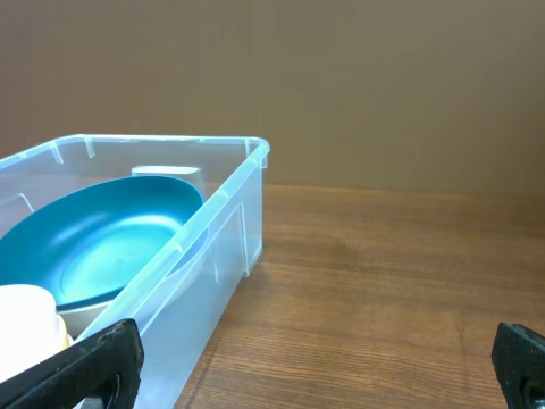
How far do I need to slide sideways to line up with the blue bowl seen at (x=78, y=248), in cm? Return JSON. Use signs: + is right.
Answer: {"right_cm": -27.9}
How far does the hand need to go straight ahead to be even with the blue bowl, in cm? Return JSON.
Answer: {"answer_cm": 27.6}
Along the gripper's forward direction, how far do the fingertips have left to the container seen at (x=220, y=163), in cm? Return JSON.
Answer: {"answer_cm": 33.8}
